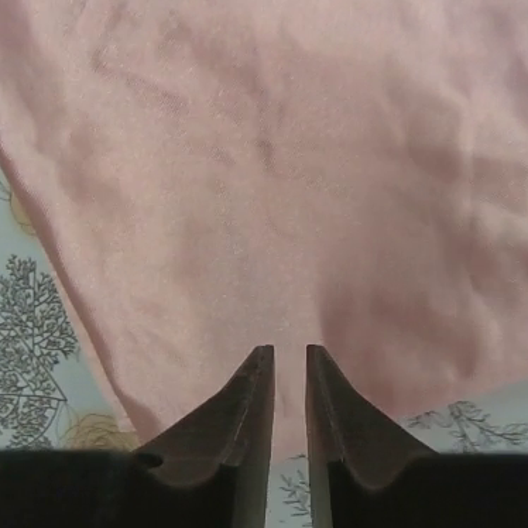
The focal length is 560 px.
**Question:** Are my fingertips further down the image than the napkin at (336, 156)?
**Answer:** yes

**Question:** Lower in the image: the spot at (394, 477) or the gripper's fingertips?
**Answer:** the spot at (394, 477)

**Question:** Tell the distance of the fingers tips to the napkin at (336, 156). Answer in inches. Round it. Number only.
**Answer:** 3

